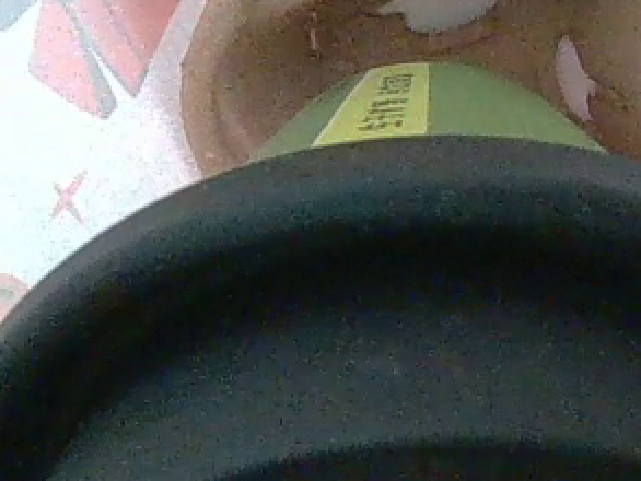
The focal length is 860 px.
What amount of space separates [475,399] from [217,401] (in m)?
0.017

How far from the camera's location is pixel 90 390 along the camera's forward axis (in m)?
0.066

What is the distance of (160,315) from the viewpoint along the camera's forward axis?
0.207 ft

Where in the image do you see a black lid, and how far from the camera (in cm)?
(438,348), 5.3 cm

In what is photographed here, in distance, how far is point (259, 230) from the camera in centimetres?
5.7

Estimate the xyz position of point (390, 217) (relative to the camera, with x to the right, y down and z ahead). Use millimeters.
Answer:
(5, -2, 56)

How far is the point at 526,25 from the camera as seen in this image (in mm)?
153

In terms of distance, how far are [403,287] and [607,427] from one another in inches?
0.64

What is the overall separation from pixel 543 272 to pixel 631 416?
0.041 feet

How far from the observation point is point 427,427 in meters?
0.048

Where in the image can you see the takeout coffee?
(416,108)

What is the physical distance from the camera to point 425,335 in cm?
5.4

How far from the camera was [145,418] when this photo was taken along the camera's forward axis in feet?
0.192

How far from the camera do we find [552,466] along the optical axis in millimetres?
48

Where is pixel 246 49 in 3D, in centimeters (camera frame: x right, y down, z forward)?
(-1.3, -3.4, 15.4)
